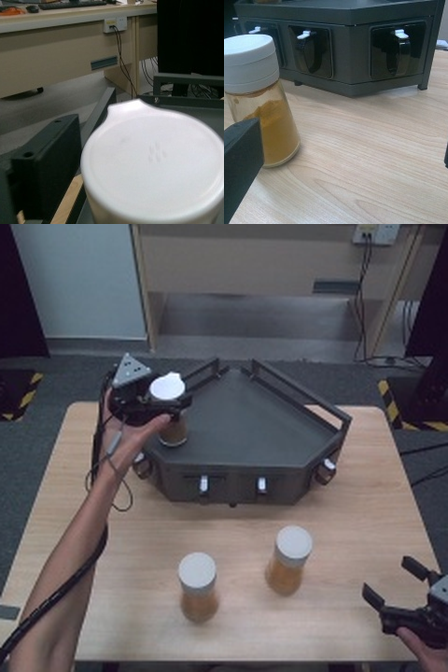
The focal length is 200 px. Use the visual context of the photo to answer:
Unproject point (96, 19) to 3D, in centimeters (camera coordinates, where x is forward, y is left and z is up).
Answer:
(125.8, 9.0, 56.1)

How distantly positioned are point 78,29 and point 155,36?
0.587 m

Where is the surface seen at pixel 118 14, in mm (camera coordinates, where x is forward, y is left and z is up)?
(1279, -47, 614)

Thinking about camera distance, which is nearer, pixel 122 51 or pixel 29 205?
pixel 29 205

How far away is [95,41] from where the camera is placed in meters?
1.352

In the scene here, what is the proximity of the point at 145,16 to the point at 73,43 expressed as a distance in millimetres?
539

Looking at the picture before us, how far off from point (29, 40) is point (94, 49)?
38.7cm

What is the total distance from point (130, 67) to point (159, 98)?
1.339 metres

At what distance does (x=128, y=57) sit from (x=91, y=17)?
1.316ft

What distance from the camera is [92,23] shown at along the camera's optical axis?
4.190ft

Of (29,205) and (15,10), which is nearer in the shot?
(29,205)

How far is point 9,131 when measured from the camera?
61.28 inches

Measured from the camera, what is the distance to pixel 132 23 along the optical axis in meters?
1.376

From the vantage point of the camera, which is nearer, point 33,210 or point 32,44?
point 33,210

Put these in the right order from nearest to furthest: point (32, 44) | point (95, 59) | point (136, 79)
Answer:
point (32, 44) < point (95, 59) < point (136, 79)

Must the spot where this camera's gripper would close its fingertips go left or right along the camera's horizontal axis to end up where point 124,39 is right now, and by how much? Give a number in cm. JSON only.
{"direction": "right", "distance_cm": 6.6}

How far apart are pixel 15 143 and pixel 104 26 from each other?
0.961m

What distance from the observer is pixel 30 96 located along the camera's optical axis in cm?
200.2

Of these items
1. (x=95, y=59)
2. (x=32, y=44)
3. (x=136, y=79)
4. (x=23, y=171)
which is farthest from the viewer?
(x=136, y=79)

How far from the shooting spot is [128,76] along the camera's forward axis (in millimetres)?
1632

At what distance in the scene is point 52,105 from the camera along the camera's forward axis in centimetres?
184.5

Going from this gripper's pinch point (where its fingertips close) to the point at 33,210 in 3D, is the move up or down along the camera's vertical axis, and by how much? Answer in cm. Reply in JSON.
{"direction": "down", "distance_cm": 2.6}

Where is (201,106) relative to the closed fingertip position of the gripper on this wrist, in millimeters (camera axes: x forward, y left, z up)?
(190, -114, 16)

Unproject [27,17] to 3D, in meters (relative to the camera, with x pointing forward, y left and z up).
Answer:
(1.129, 0.437, 0.498)

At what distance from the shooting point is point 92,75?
91.21 inches

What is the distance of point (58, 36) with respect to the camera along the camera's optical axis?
1.243 meters

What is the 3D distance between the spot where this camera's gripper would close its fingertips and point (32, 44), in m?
1.261
